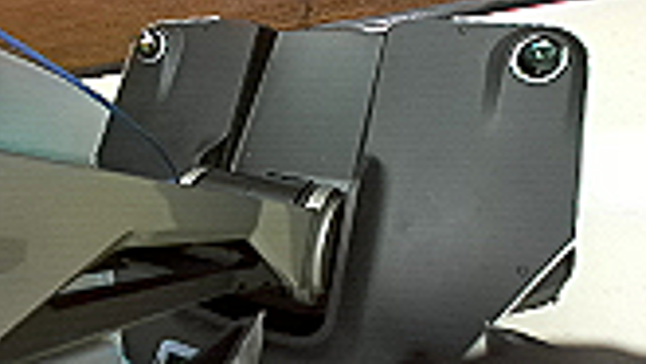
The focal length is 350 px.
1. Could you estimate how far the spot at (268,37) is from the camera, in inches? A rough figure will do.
Roughly 21in.
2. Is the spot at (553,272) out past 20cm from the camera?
Yep.
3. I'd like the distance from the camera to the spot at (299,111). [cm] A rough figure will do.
Roughly 50cm.
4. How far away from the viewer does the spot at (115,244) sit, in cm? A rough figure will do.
Roughly 15cm.
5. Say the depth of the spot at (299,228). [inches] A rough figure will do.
Roughly 12in.
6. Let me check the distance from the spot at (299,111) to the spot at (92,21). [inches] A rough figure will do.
Roughly 34in.
